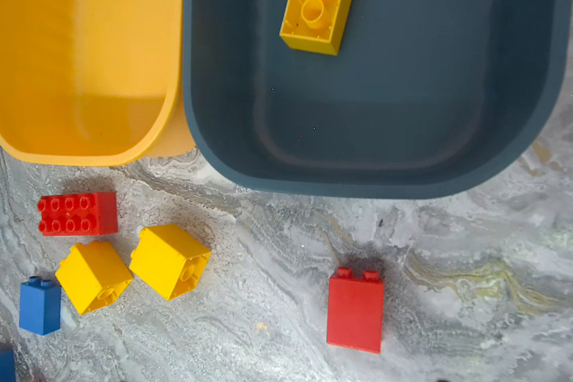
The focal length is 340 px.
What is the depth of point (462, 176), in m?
0.134
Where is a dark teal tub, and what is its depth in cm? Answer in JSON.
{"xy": [395, 130], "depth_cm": 20.1}
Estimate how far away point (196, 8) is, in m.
0.177
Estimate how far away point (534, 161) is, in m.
0.181
